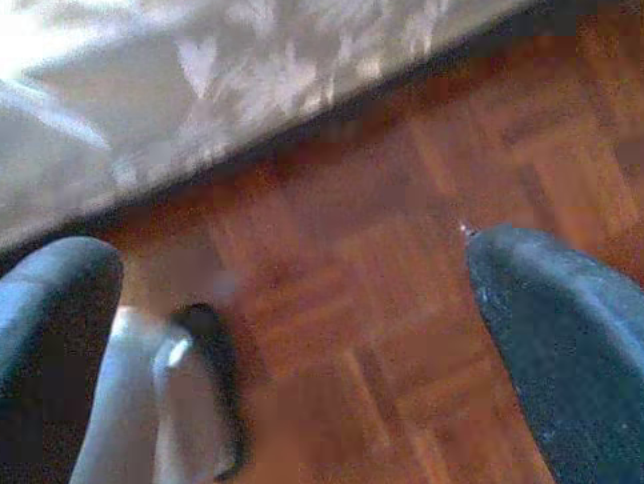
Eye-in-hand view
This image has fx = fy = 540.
Is the spot at pixel (492, 207) less than 0.9 m out from the lens?
[A] Yes [B] No
Answer: A
Is the spot at pixel (595, 82) more in the foreground than the spot at pixel (75, 183)?
[A] Yes [B] No
Answer: B
Distance of the spot at pixel (430, 180) relative to the spot at pixel (595, 82)?
[A] 0.160 m [B] 0.395 m [C] 0.252 m
Answer: C
Estimate, in the real 3D scene, the distance from the spot at pixel (75, 183) to the spot at pixel (512, 112).
[A] 0.330 m [B] 0.547 m
Answer: B
distance camera the spot at pixel (386, 242)
[A] 0.435 m [B] 0.277 m [C] 0.684 m [D] 0.176 m
Answer: C
From where this photo was taken, how far away is the spot at pixel (324, 300)?
[A] 1.286 m [B] 0.681 m [C] 2.428 m
Answer: B
Along the viewing direction, how far away is the spot at pixel (512, 112)?
[A] 1.434 m [B] 0.693 m [C] 0.997 m [D] 2.062 m
Answer: B
